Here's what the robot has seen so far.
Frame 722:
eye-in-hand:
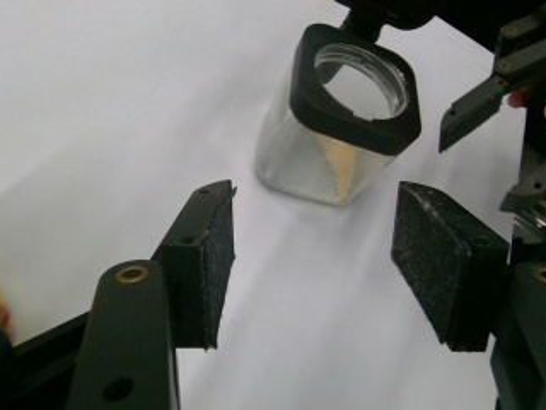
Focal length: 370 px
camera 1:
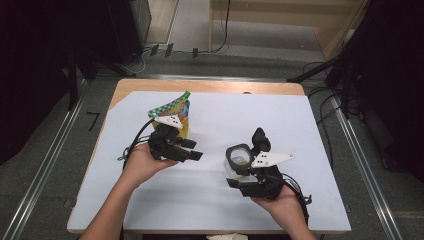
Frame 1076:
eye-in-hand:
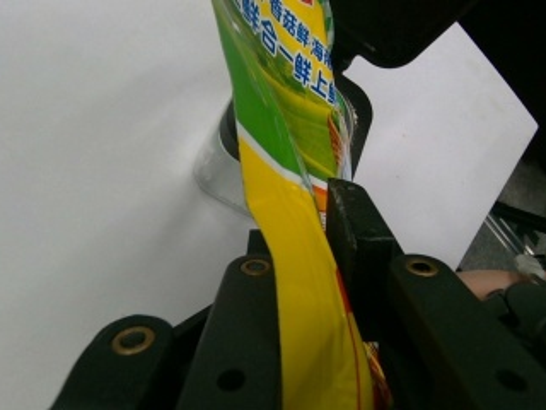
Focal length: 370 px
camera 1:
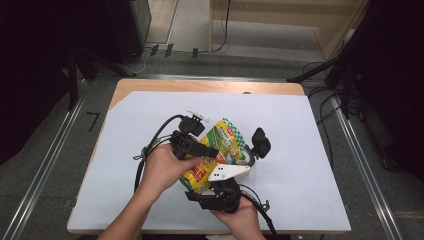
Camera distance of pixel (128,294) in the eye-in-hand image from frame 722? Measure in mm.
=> Approximately 66 mm.
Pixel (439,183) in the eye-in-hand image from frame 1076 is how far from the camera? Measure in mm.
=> About 334 mm.
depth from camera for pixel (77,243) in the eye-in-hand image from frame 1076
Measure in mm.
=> Approximately 210 mm.
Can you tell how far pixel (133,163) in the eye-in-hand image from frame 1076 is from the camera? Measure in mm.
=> 232 mm from the camera.
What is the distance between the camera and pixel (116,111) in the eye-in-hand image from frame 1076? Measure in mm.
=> The depth is 236 mm.
